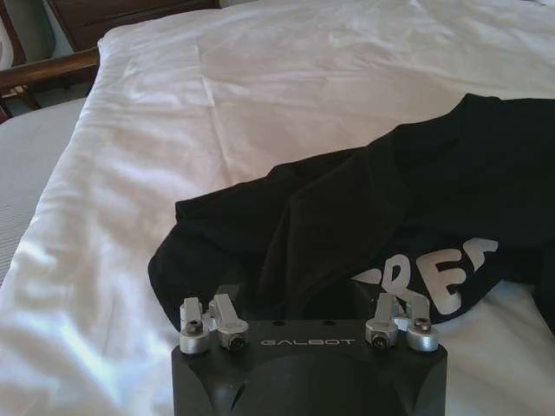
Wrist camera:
(1) Please estimate how far the spot at (450, 167) lies from the dark fabric @ (408, 208). In centimeters, please. Round it.
Solution: 6 centimetres.
(2) Please estimate how far the spot at (526, 58) lies from the spot at (472, 220). In centimeters, please. Round it.
Solution: 51 centimetres.
(3) Please estimate how far the spot at (74, 59) lies from the spot at (135, 27). In centimeters, please. Round it.
Solution: 28 centimetres.
(4) Please estimate how far the spot at (159, 347) lies from the spot at (237, 201). In centimeters, please. Round it.
Solution: 15 centimetres.
(5) Which is farther from the spot the photo was taken from, the spot at (526, 58) or the dark fabric @ (408, 208)?
Solution: The spot at (526, 58).
(6) Does the spot at (237, 201) or the spot at (159, 347) sit farther from the camera?
Solution: The spot at (237, 201).
(7) which is nearer, the spot at (472, 220) or the spot at (74, 59)
Solution: The spot at (472, 220).
(8) am i right that the spot at (450, 167) is further from camera than the spot at (135, 27)
Solution: No.
